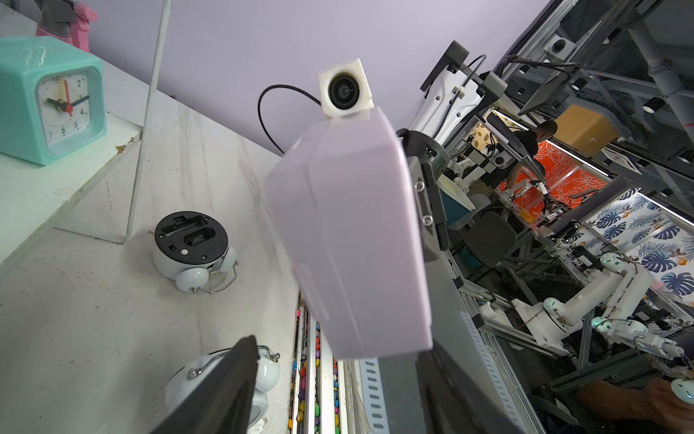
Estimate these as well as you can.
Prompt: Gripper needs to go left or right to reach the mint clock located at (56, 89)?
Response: left

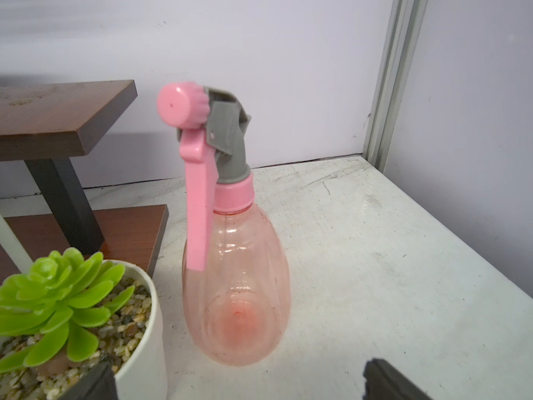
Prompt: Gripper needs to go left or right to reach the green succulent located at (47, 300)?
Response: left

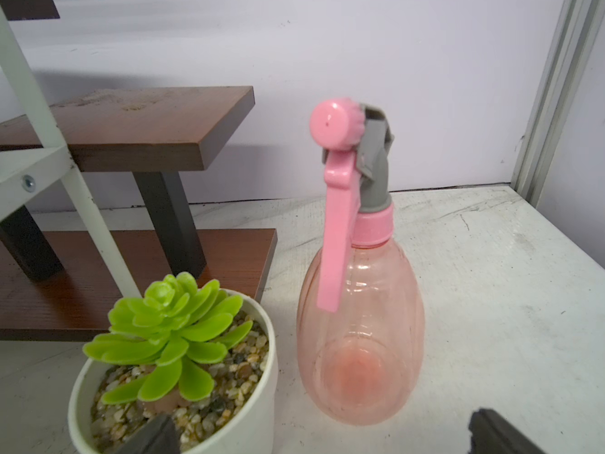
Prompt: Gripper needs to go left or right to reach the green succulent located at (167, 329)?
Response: left

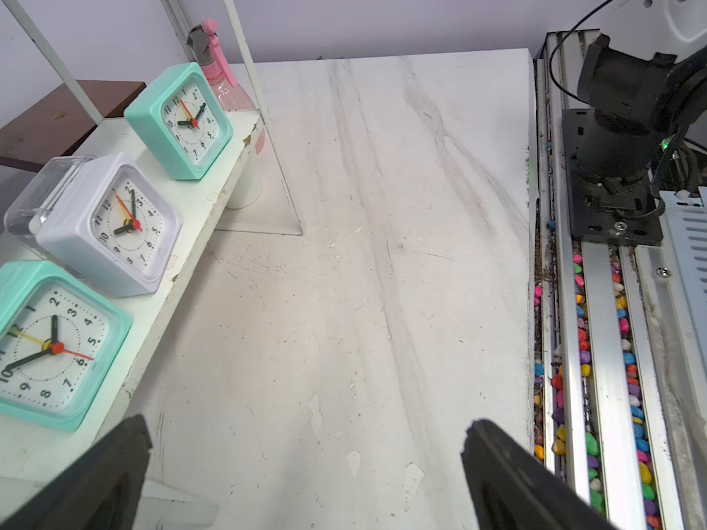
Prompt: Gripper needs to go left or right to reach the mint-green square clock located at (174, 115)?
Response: left

